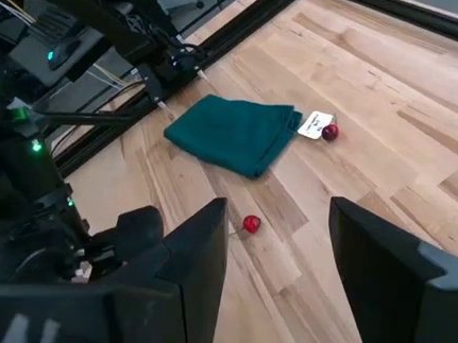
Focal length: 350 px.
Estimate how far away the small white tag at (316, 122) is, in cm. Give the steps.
True size ≈ 4.6 cm
Opposite edges: (306, 136), (324, 113)
Apparent size = √((324 - 306)² + (136 - 113)²) = 29 px
Distance = focal length × true size / apparent size = 350 × 4.6 / 29 = 55.5 cm
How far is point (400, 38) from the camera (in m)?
0.540
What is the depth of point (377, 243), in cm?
7.3
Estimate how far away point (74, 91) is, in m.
3.234
